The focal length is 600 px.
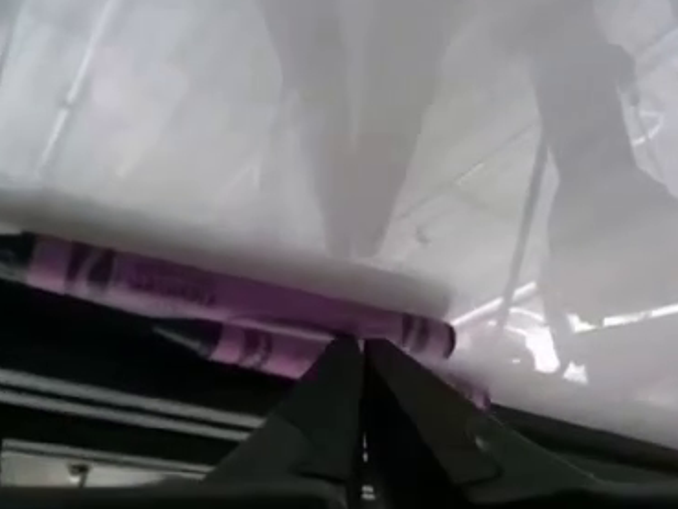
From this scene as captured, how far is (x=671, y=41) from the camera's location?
0.217 feet

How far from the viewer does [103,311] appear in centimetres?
10.0

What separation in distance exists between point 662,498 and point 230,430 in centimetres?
9.1

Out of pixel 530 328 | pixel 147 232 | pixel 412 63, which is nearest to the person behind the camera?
pixel 412 63

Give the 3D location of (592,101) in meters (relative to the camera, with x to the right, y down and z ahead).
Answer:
(0.030, -0.018, 0.073)

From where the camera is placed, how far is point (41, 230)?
0.279ft

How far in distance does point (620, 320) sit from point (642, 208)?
3.6cm

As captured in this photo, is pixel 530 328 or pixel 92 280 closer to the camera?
pixel 92 280

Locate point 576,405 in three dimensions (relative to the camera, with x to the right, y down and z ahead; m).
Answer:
(0.060, 0.039, 0.155)

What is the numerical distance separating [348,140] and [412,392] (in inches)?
1.38

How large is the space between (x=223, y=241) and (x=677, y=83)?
6.3 centimetres

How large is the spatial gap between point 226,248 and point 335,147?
1.05 inches

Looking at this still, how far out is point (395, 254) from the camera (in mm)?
97

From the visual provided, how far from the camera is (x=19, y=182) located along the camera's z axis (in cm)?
7.7

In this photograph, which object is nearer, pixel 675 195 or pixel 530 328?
pixel 675 195

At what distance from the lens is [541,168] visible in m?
0.082

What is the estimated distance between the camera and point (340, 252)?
0.315 ft

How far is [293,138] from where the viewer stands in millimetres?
75

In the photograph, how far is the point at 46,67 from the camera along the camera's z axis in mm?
63

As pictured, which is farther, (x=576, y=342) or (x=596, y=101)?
(x=576, y=342)

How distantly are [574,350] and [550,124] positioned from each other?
0.227 feet

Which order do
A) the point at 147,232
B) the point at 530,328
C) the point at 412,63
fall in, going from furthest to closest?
the point at 530,328, the point at 147,232, the point at 412,63

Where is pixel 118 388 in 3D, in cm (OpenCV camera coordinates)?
(-3.7, 2.3, 9.7)
